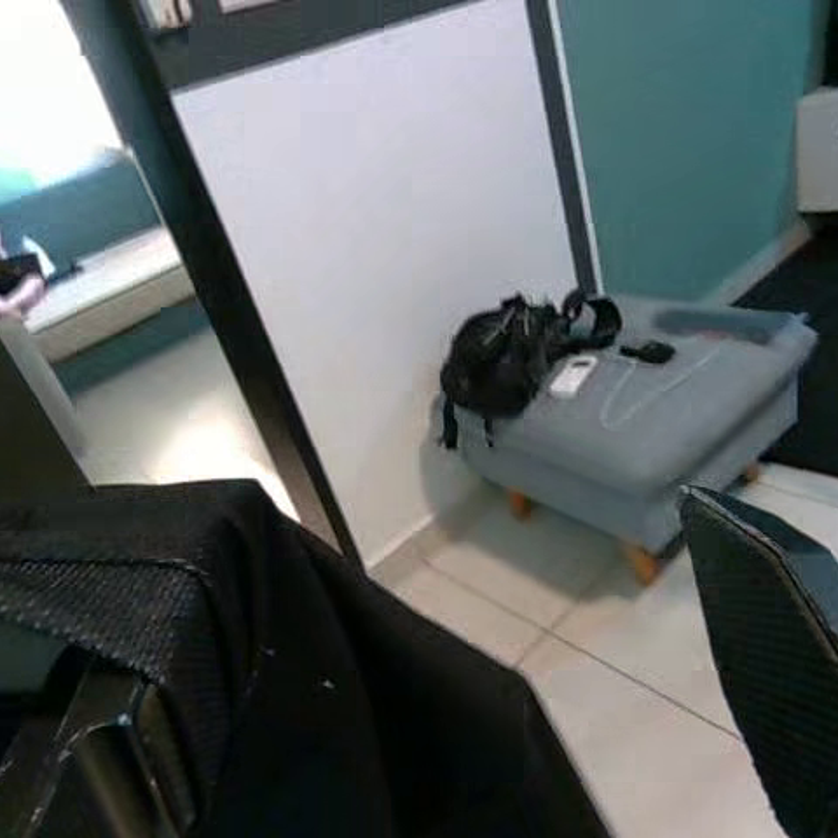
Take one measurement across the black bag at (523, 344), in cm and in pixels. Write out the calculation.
Real size ≈ 34.0 cm
Edges: (442, 413), (584, 294)
Size in the image = √((584 - 442)² + (413 - 294)²) = 185 px
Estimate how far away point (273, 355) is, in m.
1.110
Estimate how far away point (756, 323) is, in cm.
114.8
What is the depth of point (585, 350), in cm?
121.9
